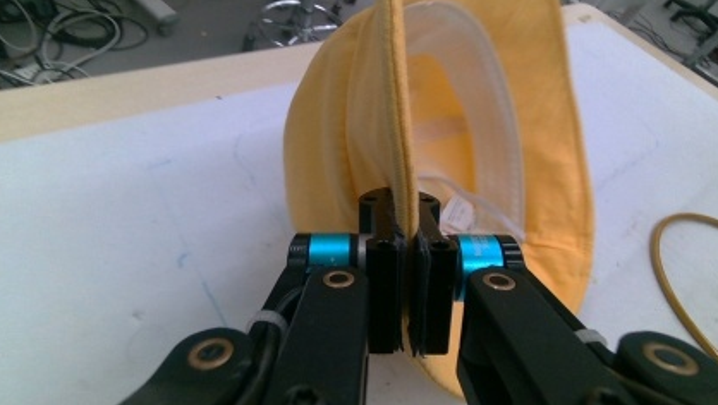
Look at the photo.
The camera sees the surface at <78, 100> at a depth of 0.267 metres.
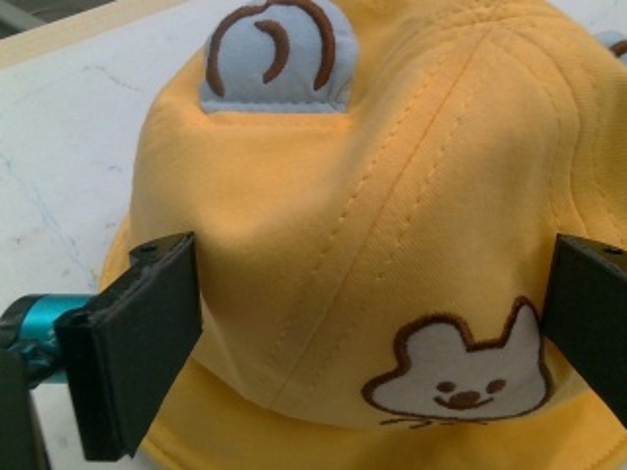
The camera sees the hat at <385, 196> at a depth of 0.079 metres.
